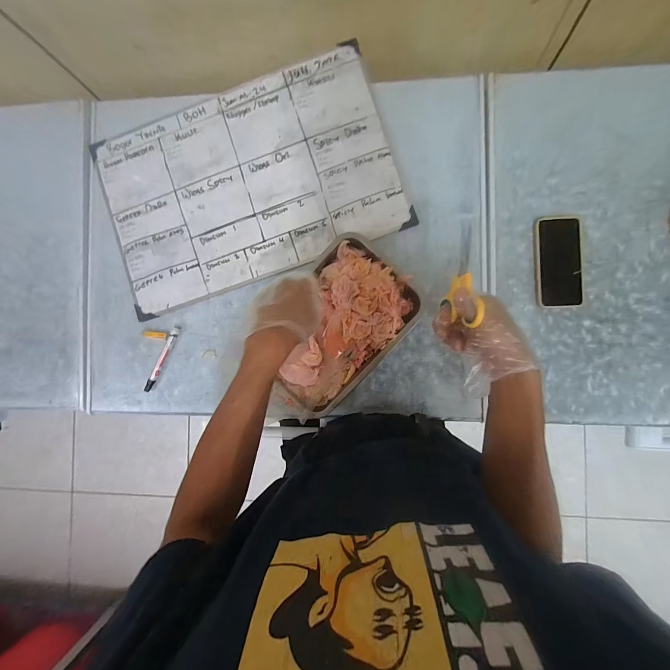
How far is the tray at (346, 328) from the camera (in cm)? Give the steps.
Opposite edges: (393, 267), (277, 392)
True size across the line of sight ≈ 30.8 cm
Size in pixels = √((393 − 277)² + (392 − 267)²) = 171 px
Focal length ≈ 310 px
Distance from the camera = focal length × true size ÷ size in pixels = 310 × 30.8 ÷ 171 = 55.8 cm
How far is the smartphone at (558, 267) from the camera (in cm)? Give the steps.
Opposite edges: (558, 217), (560, 307)
True size across the line of sight ≈ 16.5 cm
Size in pixels = √((560 − 558)² + (307 − 217)²) = 90 px
Distance from the camera = focal length × true size ÷ size in pixels = 310 × 16.5 ÷ 90 = 56.8 cm
